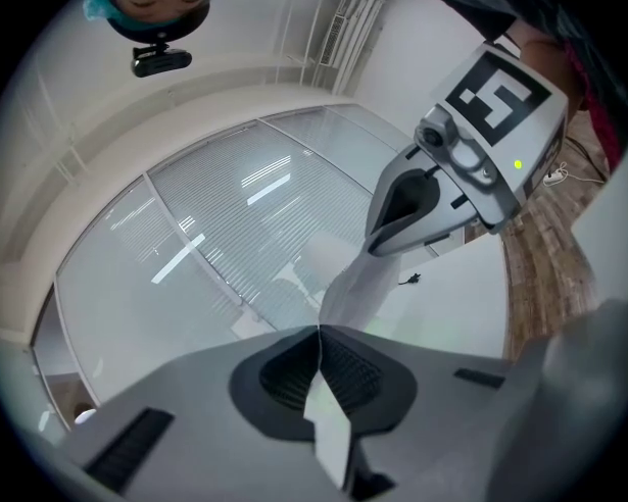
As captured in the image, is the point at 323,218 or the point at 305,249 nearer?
the point at 305,249

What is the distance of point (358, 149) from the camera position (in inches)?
44.54

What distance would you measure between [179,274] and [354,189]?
40.64 inches

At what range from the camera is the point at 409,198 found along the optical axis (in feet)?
0.446

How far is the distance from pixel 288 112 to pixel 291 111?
38mm

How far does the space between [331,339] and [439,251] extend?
1251mm

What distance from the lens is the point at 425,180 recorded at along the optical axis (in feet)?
0.354

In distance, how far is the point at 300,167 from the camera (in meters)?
0.877

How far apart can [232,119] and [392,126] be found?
2107 mm

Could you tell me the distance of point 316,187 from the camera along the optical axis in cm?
84.6

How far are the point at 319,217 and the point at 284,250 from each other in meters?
0.249

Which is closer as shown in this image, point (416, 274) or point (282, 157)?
point (416, 274)

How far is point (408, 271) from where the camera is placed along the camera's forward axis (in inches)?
17.35

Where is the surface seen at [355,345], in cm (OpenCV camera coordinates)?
(2.2, 5.1, 7.4)

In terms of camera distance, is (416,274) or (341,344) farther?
(416,274)

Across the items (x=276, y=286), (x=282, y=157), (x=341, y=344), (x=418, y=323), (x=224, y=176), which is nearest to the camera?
(x=341, y=344)

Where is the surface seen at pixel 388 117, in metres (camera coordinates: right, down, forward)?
(1.106, -2.014, 1.741)

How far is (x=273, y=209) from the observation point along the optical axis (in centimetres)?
73.1

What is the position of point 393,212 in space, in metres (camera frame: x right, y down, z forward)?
(0.079, -0.038, 0.140)

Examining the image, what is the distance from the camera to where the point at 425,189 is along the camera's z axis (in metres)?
0.122

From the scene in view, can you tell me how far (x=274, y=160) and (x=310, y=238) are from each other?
2.158 ft

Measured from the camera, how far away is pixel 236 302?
546 millimetres

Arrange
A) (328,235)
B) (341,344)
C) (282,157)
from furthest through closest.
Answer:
(282,157), (328,235), (341,344)
